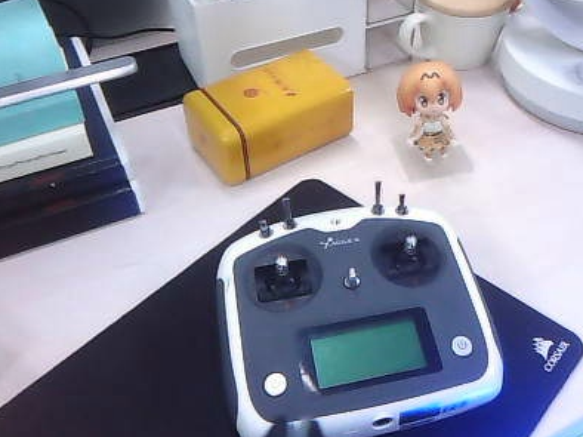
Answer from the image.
Q: Does the controller need to move down or up in the image so that it reaches the yellow box at (278, 110)?
A: up
Q: Compared with 9cm, is the controller narrower?
A: no
Q: Would you say the yellow box at (278, 110) is wider than 6.7cm?
A: yes
